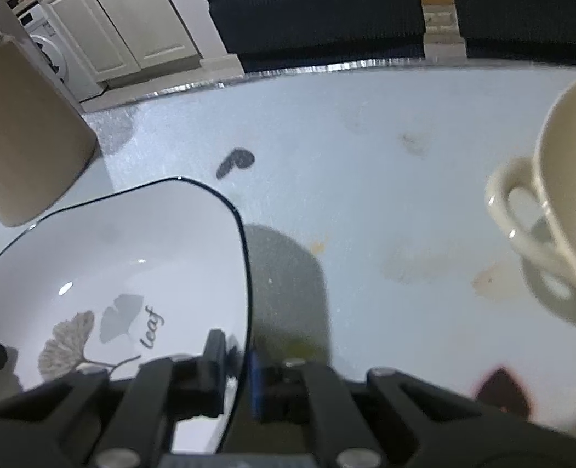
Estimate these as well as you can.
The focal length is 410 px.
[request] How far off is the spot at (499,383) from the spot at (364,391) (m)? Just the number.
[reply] 0.106
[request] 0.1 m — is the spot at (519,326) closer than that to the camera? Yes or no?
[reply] no
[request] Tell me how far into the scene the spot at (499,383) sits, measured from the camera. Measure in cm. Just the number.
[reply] 15.3
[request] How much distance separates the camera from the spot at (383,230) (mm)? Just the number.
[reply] 222
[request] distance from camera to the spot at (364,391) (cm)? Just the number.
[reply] 8.7
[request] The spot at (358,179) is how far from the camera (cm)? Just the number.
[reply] 25.1
